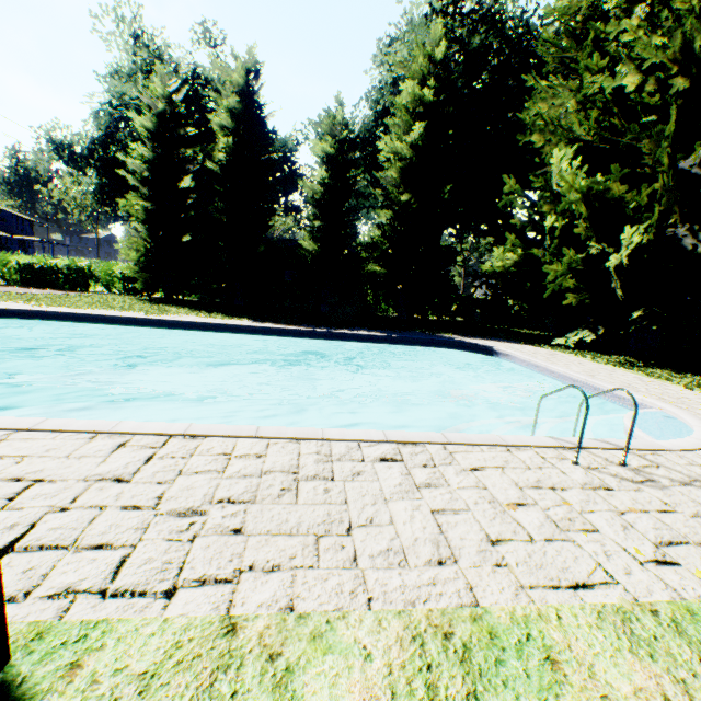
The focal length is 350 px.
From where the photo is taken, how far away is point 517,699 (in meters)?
1.77

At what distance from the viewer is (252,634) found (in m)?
1.97

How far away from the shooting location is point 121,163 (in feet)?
99.5

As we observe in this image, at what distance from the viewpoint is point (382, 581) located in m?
2.40

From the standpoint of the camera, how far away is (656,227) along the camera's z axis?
38.0 feet

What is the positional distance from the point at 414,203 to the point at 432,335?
1007 cm

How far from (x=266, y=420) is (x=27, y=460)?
762cm

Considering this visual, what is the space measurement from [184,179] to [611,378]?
2365cm

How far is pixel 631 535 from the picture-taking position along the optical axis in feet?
10.3

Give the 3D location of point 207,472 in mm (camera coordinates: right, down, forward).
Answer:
(-1427, 1220, 3500)

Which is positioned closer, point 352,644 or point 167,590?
point 352,644

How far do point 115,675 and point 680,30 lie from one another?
1945 centimetres

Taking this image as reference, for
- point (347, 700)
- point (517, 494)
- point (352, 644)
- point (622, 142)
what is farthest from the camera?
point (622, 142)

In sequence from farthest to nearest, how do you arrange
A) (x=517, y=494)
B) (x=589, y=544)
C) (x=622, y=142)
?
1. (x=622, y=142)
2. (x=517, y=494)
3. (x=589, y=544)

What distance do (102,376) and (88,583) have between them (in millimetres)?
13966

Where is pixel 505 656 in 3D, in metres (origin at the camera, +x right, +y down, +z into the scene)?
(0.87, 1.72, 1.97)

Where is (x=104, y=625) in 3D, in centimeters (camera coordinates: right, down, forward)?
(-136, 153, 194)

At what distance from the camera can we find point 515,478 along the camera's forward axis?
3941mm

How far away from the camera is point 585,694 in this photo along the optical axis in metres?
1.82

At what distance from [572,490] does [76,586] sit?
14.5 feet

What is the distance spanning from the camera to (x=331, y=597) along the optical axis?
2.24m

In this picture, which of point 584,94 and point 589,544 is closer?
point 589,544

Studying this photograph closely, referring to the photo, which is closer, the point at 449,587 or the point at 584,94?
the point at 449,587
